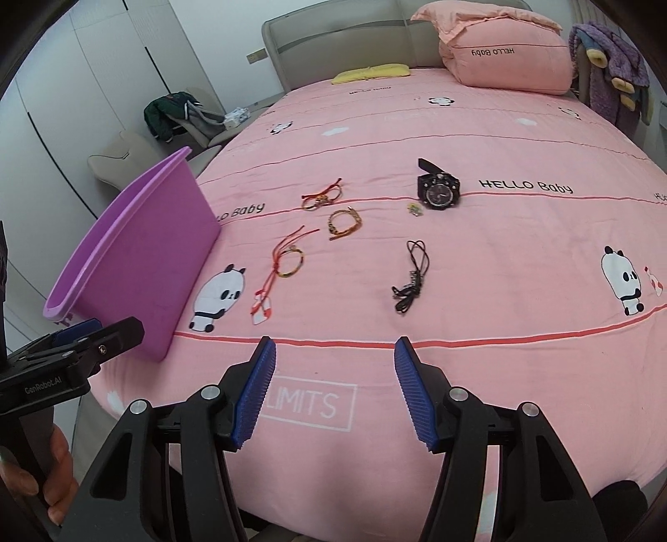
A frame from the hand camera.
From the camera, how far is the spot at pixel (337, 92)? (in mm) Tell me briefly.

Roughly 1040 mm from the viewpoint.

Who's farther from the camera here, the spot at pixel (391, 246) or the spot at pixel (213, 103)? Tell me briefly.

The spot at pixel (213, 103) sits farther back.

The spot at pixel (274, 144) closer than the spot at pixel (161, 271)? Return a boolean.

false

